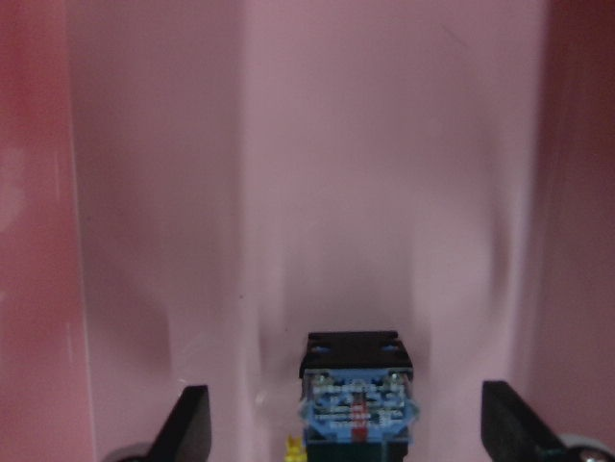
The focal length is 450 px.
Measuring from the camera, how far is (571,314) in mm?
158

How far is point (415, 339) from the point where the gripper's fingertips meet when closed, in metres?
0.033

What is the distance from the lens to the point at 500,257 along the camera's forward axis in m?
0.155

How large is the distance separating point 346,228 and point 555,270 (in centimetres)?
7.5

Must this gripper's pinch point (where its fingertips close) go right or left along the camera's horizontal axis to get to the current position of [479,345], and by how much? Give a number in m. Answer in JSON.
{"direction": "right", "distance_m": 0.049}

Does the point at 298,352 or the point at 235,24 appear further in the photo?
the point at 298,352

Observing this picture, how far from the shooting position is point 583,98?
0.145 meters

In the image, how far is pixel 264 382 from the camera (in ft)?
0.547

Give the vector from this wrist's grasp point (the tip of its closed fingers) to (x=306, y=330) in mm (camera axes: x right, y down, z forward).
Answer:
(-13, -22, 2)

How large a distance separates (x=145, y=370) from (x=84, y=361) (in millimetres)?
23

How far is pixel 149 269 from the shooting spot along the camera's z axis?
16.0cm

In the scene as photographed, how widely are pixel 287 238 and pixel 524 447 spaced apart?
93 mm

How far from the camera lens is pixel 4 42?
0.145 metres

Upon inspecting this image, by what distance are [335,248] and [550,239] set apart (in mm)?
74

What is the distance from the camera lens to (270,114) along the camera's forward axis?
0.488 ft

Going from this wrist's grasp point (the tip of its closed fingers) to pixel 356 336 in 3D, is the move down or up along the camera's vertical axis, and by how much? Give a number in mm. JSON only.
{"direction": "up", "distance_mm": 21}

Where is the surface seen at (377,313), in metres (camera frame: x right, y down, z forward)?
(0.025, 0.029, 0.160)

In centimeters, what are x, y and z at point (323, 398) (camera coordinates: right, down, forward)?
(0.4, 5.1, 13.6)

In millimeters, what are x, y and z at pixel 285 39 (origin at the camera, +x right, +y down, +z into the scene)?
(-7, -62, 144)

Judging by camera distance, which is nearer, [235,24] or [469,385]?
[235,24]

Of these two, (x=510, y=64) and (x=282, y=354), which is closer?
(x=510, y=64)

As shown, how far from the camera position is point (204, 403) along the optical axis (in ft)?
0.457

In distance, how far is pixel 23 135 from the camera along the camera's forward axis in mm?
151

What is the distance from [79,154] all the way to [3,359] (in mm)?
85

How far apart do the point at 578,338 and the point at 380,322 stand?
0.234 feet
